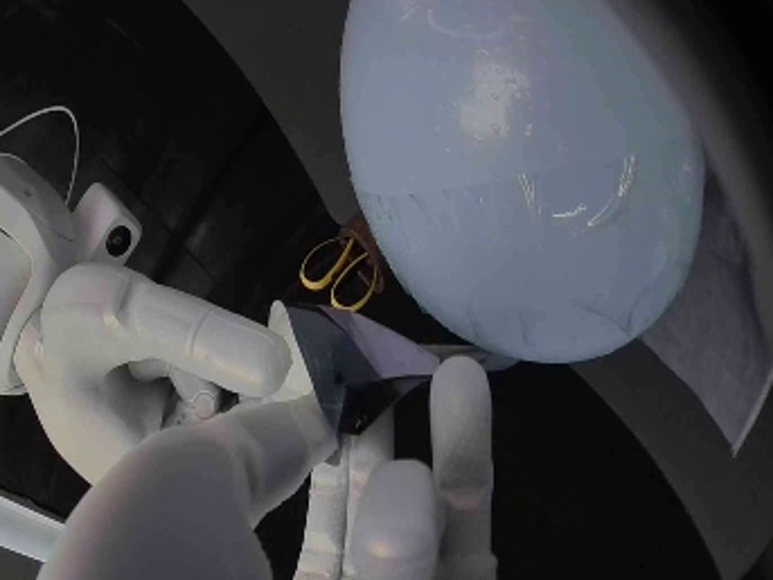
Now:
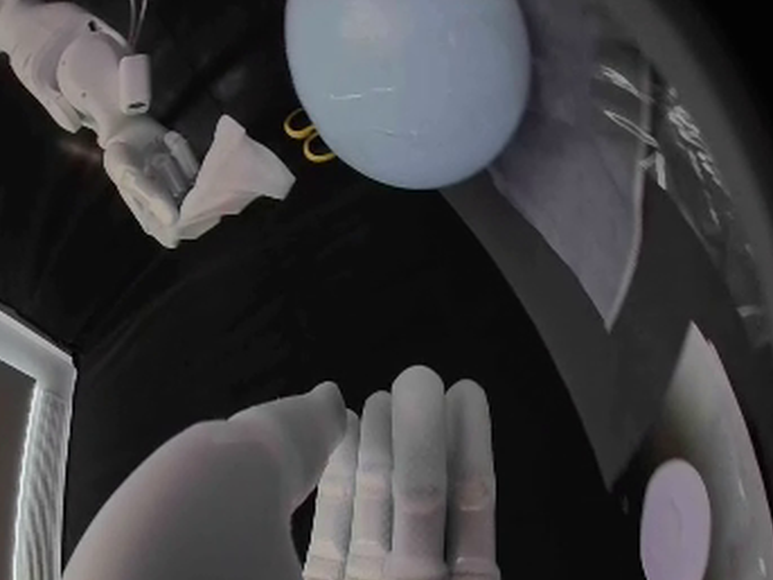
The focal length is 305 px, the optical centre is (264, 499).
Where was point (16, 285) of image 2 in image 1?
[29, 477]
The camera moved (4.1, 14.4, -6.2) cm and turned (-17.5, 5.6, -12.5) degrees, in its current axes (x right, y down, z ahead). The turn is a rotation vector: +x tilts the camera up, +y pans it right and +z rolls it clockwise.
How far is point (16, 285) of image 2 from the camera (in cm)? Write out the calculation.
In image 1: (29, 477)
Lens distortion: too large to triangulate
Depth by eye: about 100.1 cm
